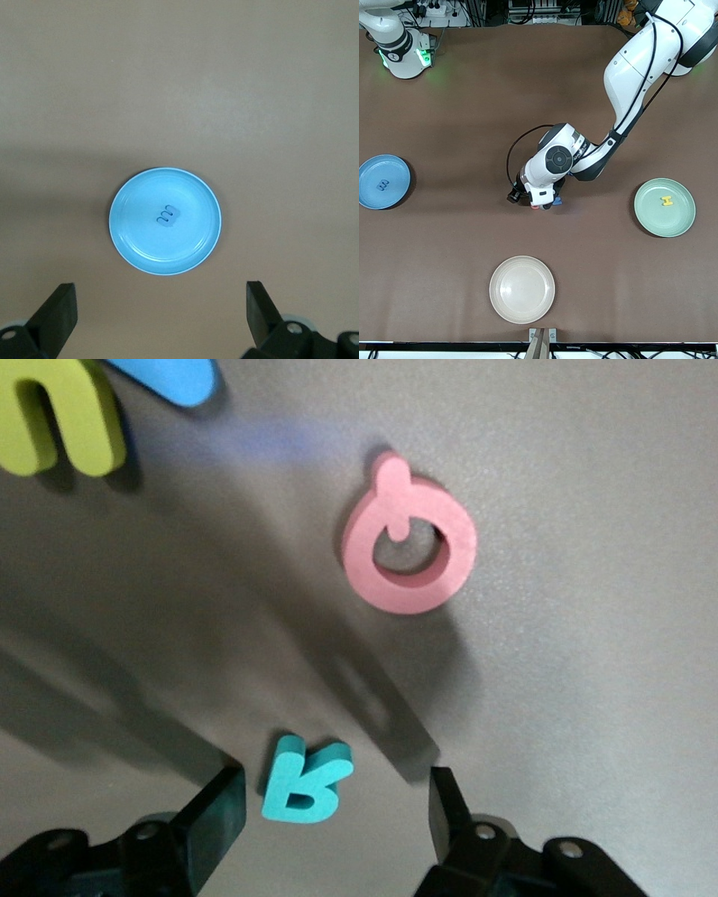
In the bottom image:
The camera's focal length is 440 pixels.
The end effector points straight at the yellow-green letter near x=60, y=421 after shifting 4.9cm to the left and 11.0cm up.
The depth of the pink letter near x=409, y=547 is 11.2cm.
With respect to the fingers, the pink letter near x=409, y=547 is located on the right.
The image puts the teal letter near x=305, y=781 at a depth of 14.2cm.
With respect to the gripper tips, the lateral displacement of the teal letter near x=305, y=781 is 0.8cm to the left.
